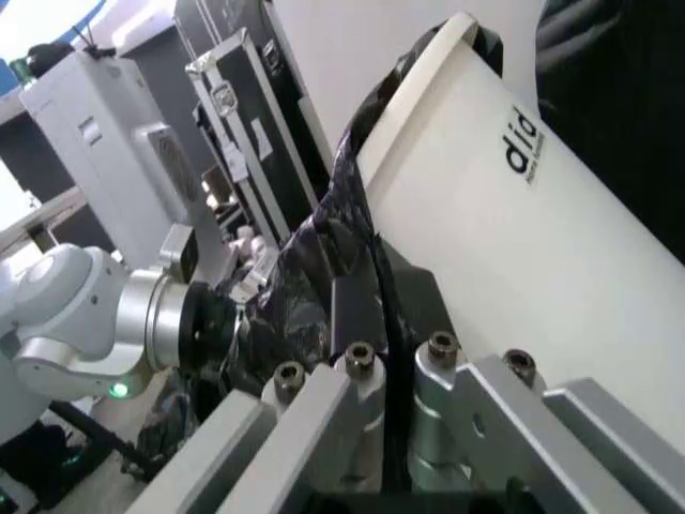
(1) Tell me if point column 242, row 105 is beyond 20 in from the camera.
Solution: Yes.
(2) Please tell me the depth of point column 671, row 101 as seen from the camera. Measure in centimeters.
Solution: 29 cm.
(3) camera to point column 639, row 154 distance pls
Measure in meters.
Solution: 0.32 m.
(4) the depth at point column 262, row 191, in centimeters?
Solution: 127 cm.
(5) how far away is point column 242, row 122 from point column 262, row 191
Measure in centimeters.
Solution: 19 cm.
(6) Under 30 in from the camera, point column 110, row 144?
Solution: No.
